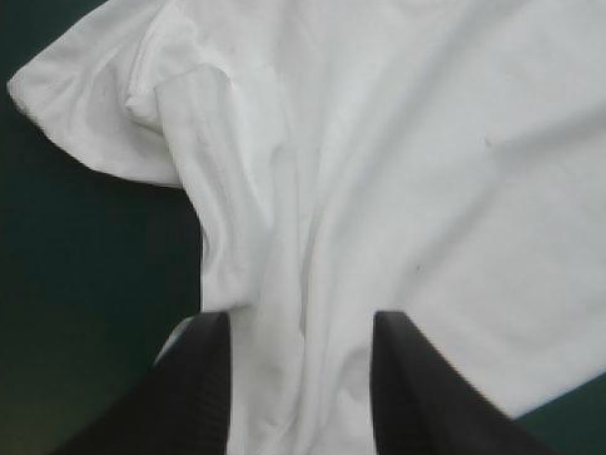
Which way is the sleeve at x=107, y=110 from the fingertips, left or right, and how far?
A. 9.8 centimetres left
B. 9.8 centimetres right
A
